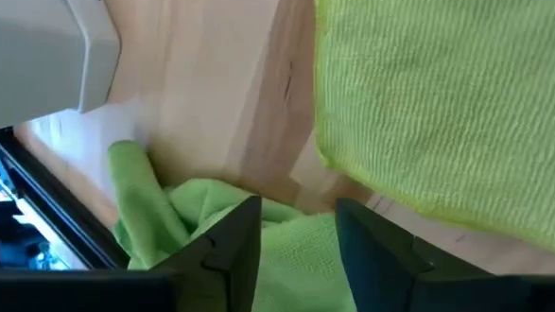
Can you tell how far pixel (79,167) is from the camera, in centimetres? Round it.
32 cm.
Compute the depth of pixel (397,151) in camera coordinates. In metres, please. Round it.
0.13 m.
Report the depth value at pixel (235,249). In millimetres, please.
66 mm.
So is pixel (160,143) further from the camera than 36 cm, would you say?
No.
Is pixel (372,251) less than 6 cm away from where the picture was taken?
No.
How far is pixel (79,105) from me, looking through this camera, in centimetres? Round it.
23 cm.
